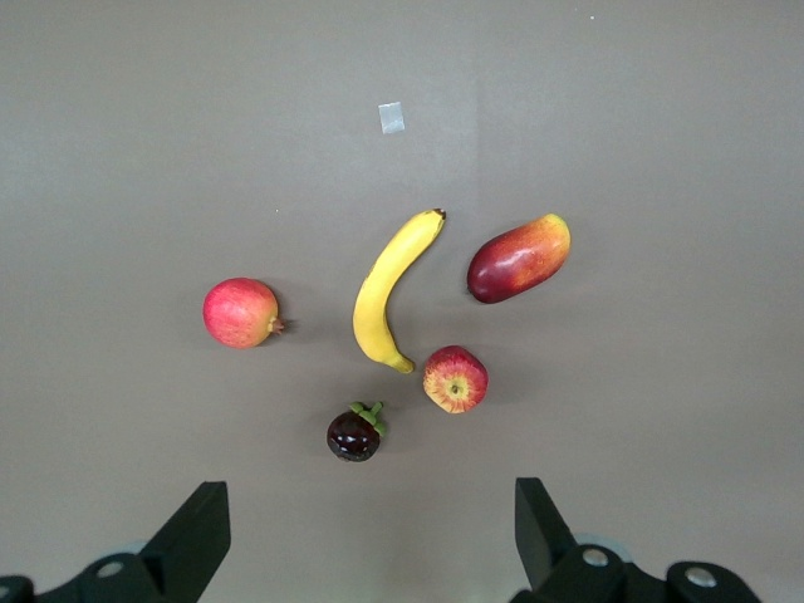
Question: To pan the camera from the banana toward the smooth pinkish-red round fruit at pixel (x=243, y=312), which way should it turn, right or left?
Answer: Left.

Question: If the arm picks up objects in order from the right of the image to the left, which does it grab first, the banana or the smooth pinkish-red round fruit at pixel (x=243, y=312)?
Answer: The banana.

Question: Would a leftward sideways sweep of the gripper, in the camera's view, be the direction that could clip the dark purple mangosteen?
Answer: Yes.

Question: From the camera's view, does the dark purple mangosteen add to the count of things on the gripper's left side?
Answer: Yes.

